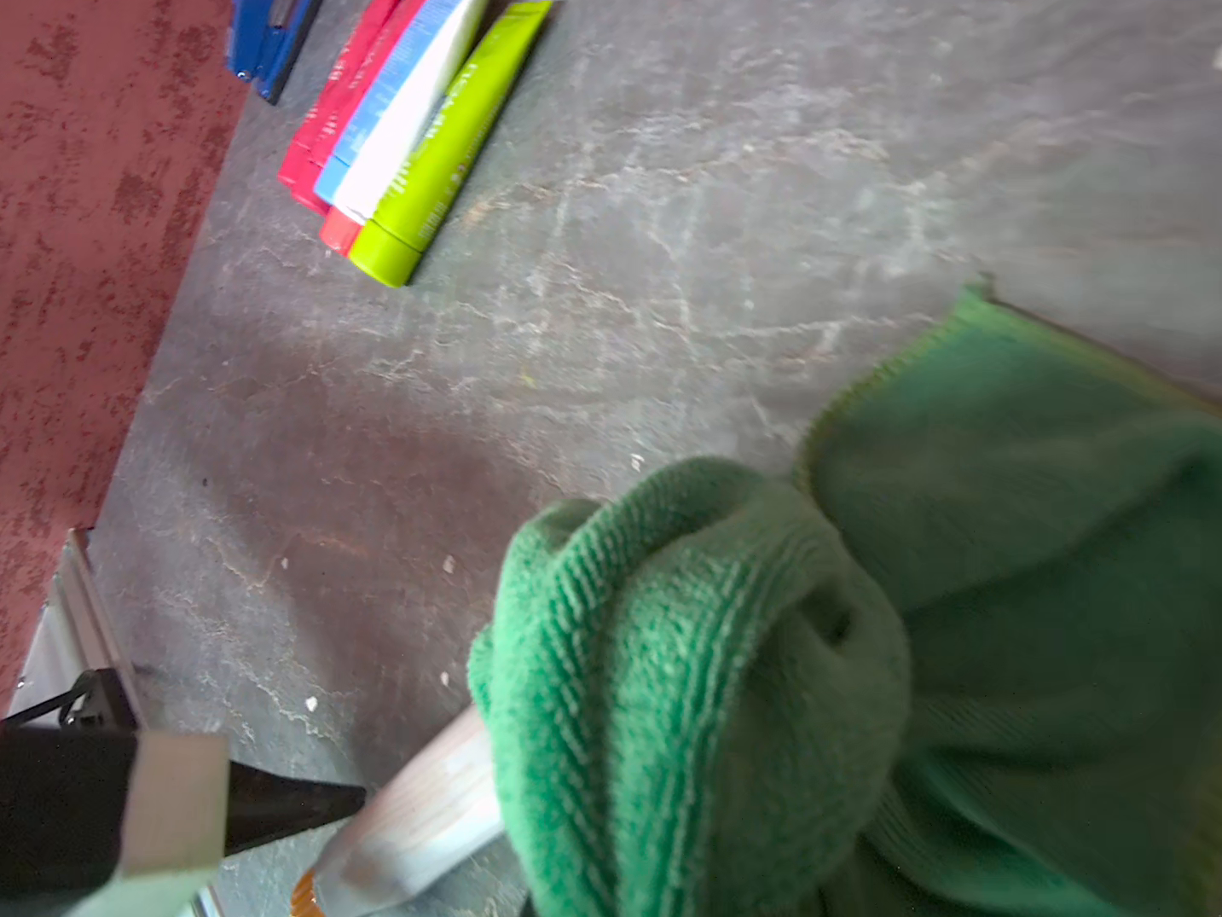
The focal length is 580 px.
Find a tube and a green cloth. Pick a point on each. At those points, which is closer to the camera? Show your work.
Tube: at (390, 246), depth ≈ 29.4 cm
Green cloth: at (975, 594), depth ≈ 13.7 cm
Comparison: 13.7 < 29.4
Answer: green cloth
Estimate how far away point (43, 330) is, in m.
0.526
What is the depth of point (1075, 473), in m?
0.130
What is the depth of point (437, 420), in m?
0.279
